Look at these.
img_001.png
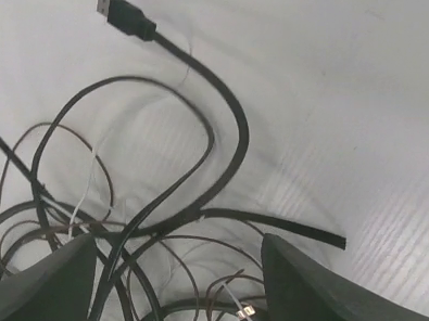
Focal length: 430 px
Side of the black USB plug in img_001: left.
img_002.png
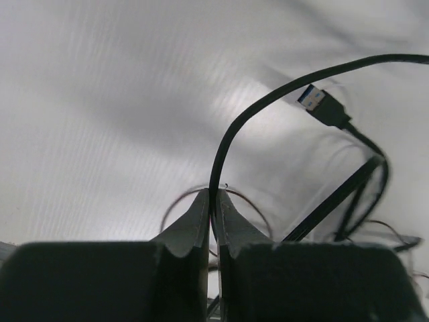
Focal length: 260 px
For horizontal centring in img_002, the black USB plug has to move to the left.
